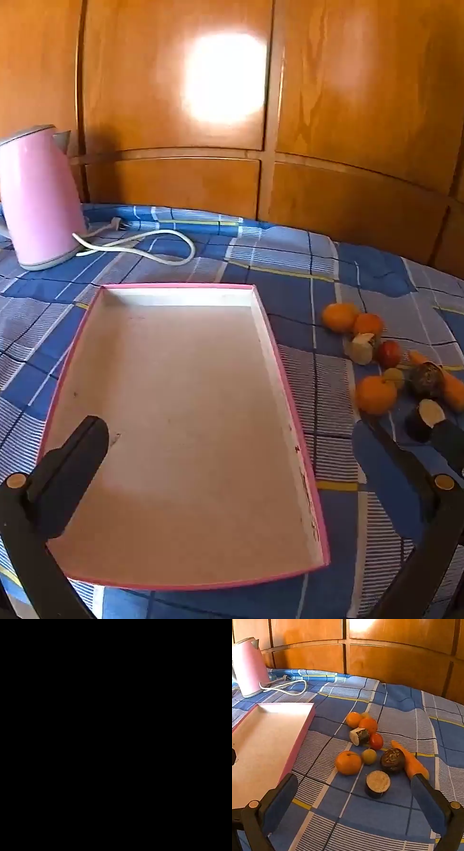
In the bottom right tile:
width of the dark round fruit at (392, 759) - 4 cm
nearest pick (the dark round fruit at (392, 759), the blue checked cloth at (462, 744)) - the dark round fruit
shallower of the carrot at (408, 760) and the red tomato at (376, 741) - the carrot
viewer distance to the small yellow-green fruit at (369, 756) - 24 cm
